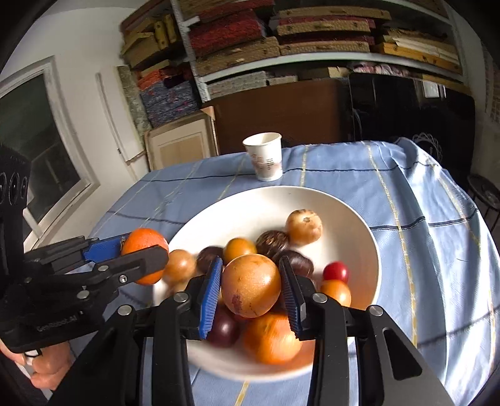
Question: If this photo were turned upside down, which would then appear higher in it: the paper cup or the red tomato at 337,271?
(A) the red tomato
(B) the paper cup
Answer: A

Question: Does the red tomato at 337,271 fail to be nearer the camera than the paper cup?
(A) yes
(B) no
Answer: B

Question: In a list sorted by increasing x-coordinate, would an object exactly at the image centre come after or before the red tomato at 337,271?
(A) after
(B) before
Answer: B

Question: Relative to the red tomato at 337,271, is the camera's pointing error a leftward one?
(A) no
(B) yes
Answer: B

